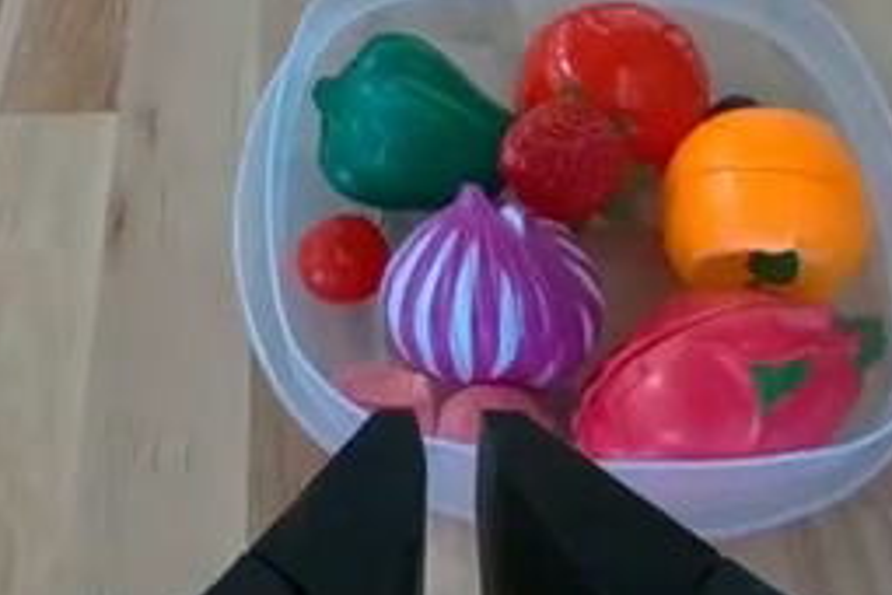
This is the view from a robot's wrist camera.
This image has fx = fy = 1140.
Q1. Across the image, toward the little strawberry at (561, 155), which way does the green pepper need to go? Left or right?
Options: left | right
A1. right

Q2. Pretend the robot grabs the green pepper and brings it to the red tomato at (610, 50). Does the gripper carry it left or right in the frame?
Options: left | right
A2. right

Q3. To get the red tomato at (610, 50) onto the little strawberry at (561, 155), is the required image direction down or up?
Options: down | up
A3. down

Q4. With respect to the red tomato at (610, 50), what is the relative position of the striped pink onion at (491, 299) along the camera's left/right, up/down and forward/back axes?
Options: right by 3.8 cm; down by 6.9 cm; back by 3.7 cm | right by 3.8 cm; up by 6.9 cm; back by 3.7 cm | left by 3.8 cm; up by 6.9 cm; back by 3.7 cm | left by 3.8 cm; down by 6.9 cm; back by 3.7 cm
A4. left by 3.8 cm; down by 6.9 cm; back by 3.7 cm

